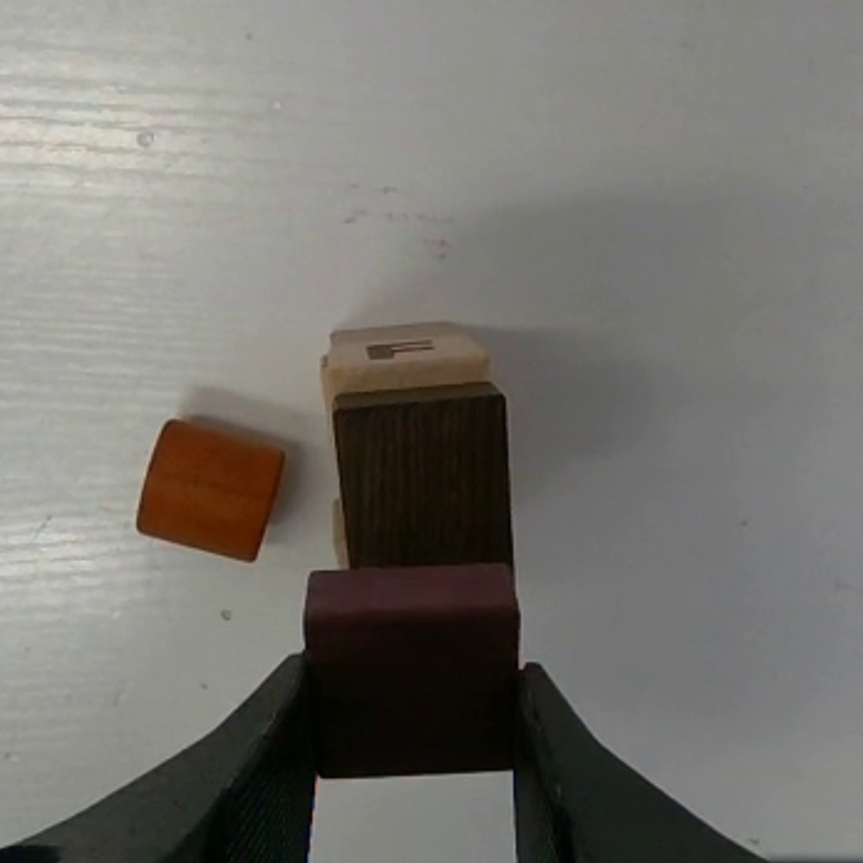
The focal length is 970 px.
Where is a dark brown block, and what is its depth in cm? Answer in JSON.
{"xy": [422, 452], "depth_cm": 16.8}
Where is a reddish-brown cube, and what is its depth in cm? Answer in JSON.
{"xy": [207, 499], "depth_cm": 22.8}
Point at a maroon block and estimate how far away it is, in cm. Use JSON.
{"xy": [412, 648], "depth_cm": 13.2}
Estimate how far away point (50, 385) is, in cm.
24.2
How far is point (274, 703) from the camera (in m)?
0.117
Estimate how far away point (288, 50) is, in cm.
22.3
